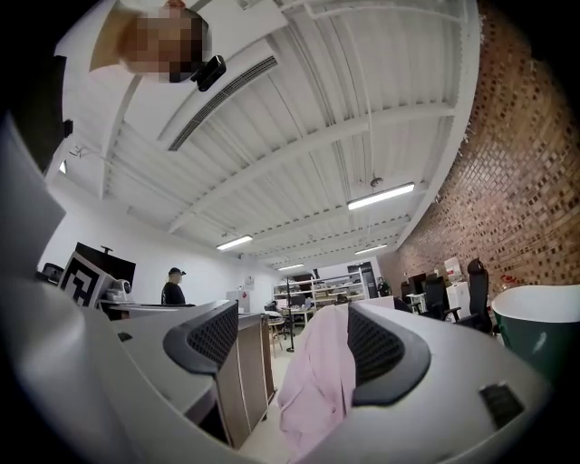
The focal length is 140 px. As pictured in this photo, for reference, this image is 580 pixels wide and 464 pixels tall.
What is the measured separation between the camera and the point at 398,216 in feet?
11.202

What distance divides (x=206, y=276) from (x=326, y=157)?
163.97 inches

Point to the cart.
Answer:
(240,372)

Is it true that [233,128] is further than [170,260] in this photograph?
No

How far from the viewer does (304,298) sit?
493.3 centimetres

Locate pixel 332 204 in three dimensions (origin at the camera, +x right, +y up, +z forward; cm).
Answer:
(84.5, 58.9, 278.2)

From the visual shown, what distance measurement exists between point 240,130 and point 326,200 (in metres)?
1.936

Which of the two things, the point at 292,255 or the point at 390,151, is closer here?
the point at 390,151

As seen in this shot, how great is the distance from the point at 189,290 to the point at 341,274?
16.318 ft

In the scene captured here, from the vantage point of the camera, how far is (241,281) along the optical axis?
4501 millimetres

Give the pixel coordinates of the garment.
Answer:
(322, 381)

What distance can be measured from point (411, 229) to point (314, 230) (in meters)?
2.905

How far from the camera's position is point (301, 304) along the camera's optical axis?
4856mm

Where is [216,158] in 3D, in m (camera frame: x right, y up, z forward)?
(-1.042, 1.018, 1.597)

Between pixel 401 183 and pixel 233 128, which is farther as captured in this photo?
pixel 401 183

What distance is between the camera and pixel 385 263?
4726 millimetres

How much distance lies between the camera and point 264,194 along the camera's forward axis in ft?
7.746

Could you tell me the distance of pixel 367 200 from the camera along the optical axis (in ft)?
6.587

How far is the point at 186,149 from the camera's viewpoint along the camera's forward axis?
1.363 m
